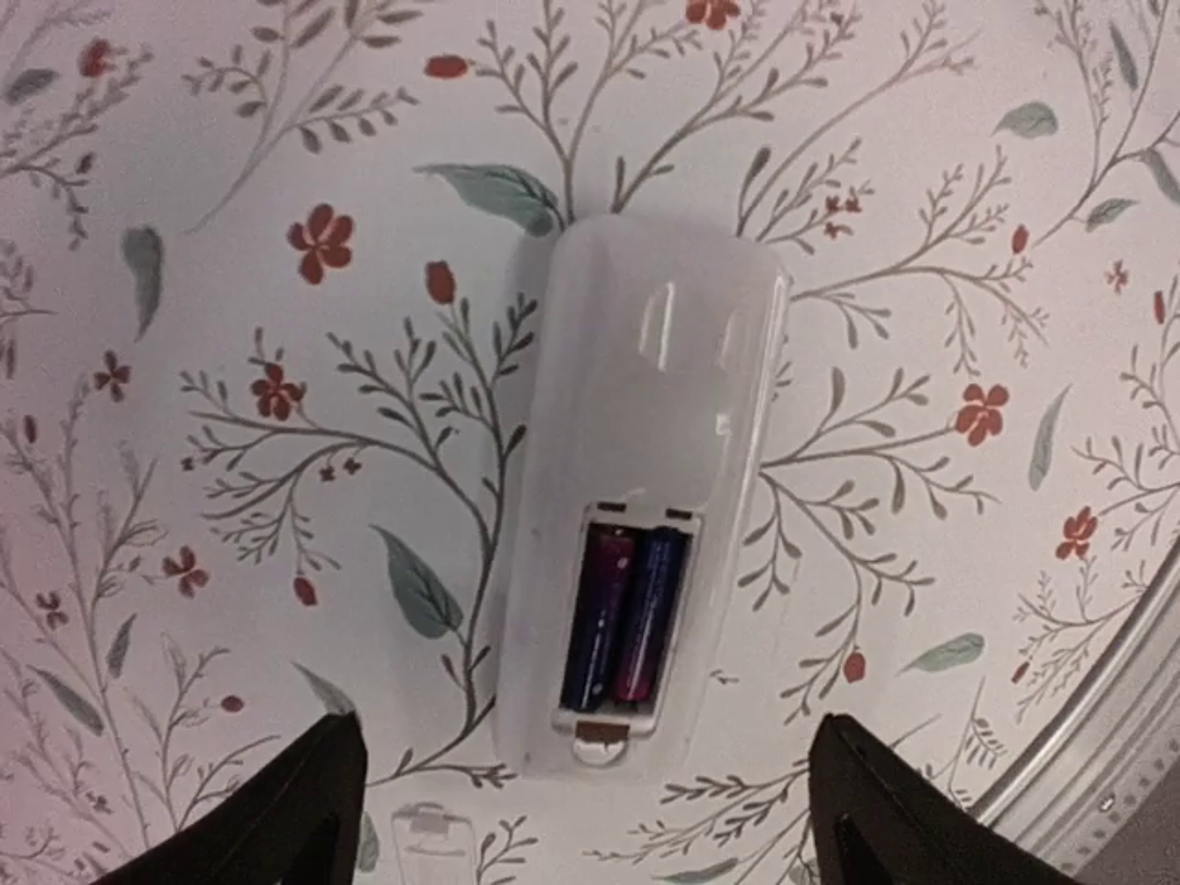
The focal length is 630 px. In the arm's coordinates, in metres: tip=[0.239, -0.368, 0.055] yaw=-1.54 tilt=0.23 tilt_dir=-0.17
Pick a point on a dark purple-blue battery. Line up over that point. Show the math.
Dark purple-blue battery: pixel (609, 561)
Spot straight below the gripper: (578, 646)
Error right in the picture ≈ 0.006 m
Error up in the picture ≈ 0.020 m
Picture right, in the arm's axes = (cos(yaw), sin(yaw)) = (cos(-1.54), sin(-1.54)) = (0.031, -1.000)
Picture up, in the arm's axes = (-sin(yaw), cos(yaw)) = (1.000, 0.031)
Move = error right × picture right + error up × picture up = 0.006 × (0.031, -1.000) + 0.020 × (1.000, 0.031) = (0.020, -0.005) m
New position = tip + move = (0.239, -0.368) + (0.020, -0.005) = (0.259, -0.373) m
Length of the move = √(0.020² + (-0.005)²) = 0.021 m
Already lined up (within 0.02 m)? 0.021 ≥ 0.02, so no
